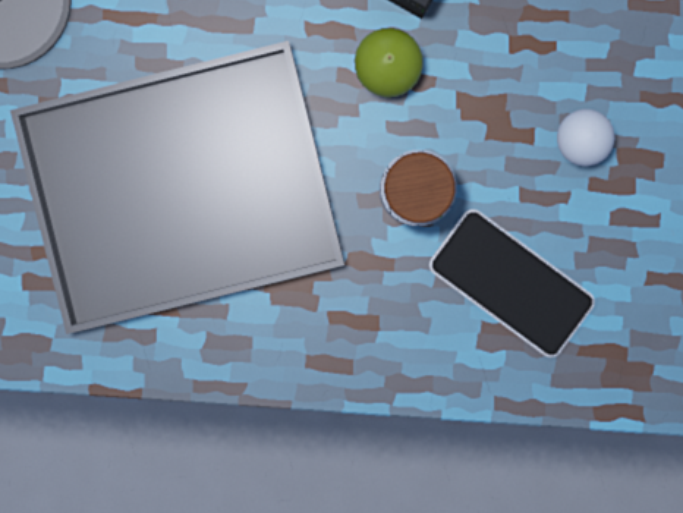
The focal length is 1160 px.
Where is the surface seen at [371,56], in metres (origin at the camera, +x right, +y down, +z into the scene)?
(0.028, -0.189, 1.094)

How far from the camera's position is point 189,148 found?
115.5cm

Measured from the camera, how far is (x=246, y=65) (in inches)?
45.32

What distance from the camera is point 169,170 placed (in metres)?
1.16

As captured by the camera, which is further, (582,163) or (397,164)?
(582,163)

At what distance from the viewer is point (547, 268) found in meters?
1.15

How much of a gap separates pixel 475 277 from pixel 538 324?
78 millimetres

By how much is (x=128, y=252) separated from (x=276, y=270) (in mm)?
148

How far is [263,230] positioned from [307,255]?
1.98 inches

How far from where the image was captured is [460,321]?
3.803 feet

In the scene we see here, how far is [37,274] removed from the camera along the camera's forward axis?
3.821 ft

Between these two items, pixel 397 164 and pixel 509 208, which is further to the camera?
pixel 509 208

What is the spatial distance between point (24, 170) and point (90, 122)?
0.08 m

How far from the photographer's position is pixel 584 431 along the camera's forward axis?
2.06m

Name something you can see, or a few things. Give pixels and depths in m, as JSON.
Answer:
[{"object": "ball", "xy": [585, 137], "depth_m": 1.096}, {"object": "phone", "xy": [512, 283], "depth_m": 1.149}, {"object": "jar", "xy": [418, 188], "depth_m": 1.047}, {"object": "tray", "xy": [178, 186], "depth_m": 1.156}]

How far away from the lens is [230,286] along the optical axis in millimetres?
1135

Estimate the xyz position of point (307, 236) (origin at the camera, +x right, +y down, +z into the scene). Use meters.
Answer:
(-0.034, -0.020, 1.156)
